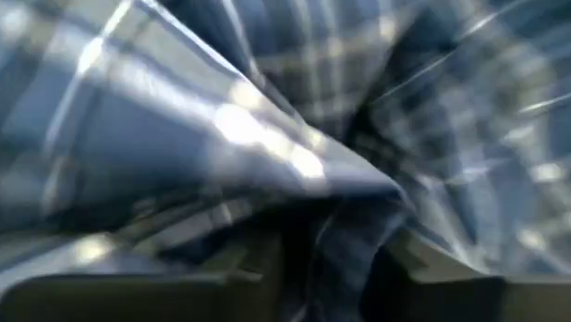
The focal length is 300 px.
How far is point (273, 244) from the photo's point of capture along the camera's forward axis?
7.1 cm

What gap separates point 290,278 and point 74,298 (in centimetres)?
6.2

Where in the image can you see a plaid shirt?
(262, 131)

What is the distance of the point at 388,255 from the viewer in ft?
0.219

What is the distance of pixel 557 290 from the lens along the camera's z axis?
3.5 centimetres

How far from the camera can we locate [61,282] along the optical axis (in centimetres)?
3.5

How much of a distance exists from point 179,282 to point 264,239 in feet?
0.131

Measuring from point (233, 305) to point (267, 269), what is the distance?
25 mm

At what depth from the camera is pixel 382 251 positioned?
0.070 m

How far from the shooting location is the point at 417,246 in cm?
6.9

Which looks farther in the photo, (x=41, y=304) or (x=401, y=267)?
(x=401, y=267)

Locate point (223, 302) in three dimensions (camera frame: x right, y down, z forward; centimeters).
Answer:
(-0.7, 1.7, 3.5)

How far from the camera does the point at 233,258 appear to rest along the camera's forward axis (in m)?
0.063

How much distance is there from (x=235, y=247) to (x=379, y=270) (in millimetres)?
35

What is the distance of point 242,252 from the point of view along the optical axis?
2.63 inches

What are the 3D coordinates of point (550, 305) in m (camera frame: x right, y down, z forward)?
(0.031, 0.017, 0.035)

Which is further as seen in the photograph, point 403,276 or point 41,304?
point 403,276
